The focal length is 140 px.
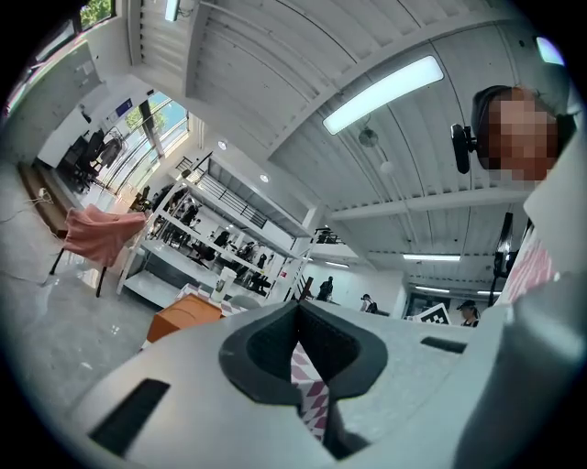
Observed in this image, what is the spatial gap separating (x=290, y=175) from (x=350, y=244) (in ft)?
8.06

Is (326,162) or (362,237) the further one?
(362,237)

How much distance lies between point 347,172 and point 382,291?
13.513 feet

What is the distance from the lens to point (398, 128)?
1.14 meters

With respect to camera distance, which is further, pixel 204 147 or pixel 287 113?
pixel 204 147

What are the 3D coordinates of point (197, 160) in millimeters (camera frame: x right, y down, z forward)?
(-1117, -835, 1299)

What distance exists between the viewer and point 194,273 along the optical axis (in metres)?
1.35

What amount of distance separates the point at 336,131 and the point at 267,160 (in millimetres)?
1500

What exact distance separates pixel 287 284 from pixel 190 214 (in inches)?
178.71

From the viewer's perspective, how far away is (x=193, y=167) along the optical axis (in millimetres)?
1270

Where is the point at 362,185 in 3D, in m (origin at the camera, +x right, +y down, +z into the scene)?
(1.163, -0.818, 2.171)

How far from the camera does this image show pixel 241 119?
6.296 feet

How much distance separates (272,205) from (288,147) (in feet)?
3.68

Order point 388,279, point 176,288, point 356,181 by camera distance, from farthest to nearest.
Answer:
point 388,279
point 356,181
point 176,288

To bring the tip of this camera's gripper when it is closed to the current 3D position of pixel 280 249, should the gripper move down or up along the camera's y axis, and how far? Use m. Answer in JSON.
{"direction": "down", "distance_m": 0.205}

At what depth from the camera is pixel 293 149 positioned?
2143 mm

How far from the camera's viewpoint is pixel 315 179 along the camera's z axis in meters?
2.57

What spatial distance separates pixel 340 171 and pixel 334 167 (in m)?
0.14

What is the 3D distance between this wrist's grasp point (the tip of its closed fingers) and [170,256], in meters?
1.80

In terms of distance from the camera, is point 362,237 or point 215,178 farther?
point 362,237

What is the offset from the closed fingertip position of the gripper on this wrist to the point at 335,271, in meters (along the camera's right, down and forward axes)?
(1.691, 1.571, 5.481)

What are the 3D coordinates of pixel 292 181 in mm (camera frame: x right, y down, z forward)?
(-53, -1026, 2670)

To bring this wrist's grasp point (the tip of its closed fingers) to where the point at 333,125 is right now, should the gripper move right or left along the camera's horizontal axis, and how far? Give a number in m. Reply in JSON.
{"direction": "right", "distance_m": 0.397}

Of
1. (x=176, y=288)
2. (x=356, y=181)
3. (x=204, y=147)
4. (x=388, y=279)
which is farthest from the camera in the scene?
(x=204, y=147)

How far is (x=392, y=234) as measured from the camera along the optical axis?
2881 mm

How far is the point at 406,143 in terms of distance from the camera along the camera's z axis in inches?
48.18

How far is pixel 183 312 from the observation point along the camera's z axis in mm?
297
